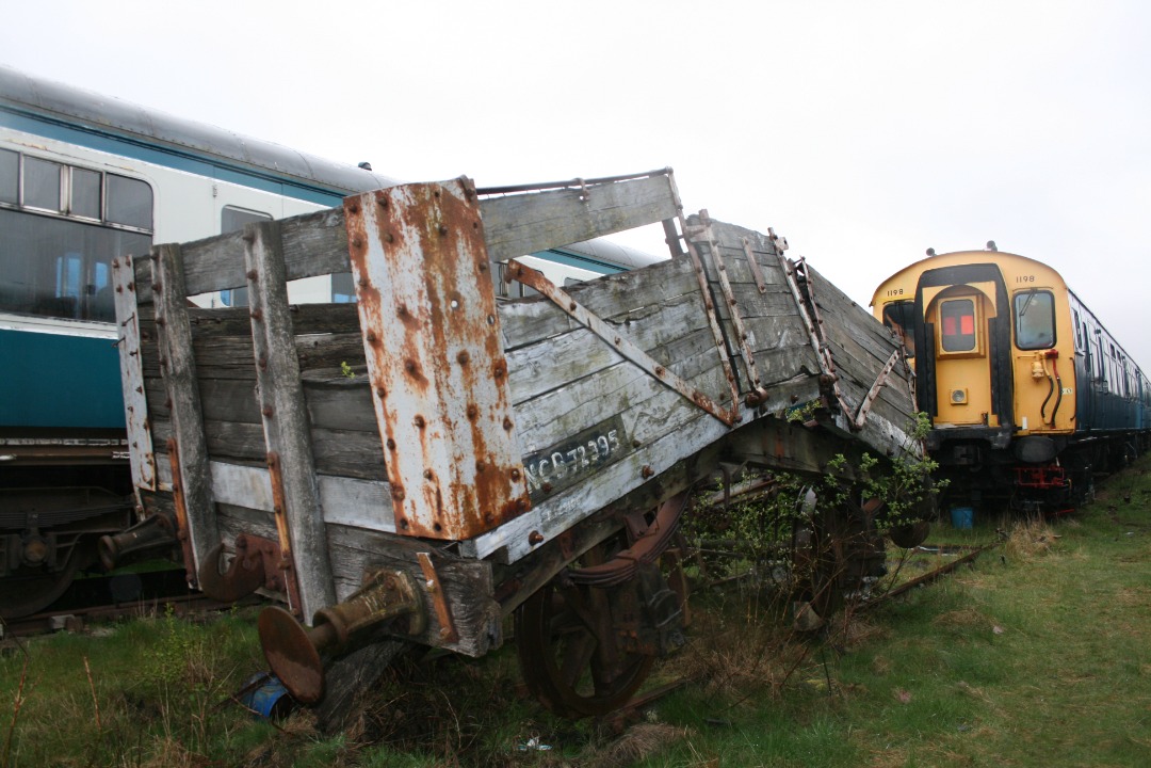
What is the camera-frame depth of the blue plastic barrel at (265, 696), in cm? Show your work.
Edges: (247, 682), (289, 715)
Real size across the view ≈ 25.1 cm
Size in the image = √((289 - 247)² + (715 - 682)²) = 53 px
Focal length ≈ 820 px
Distance = focal length × real size / size in the image = 820 × 25.1 / 53 = 388.3 cm
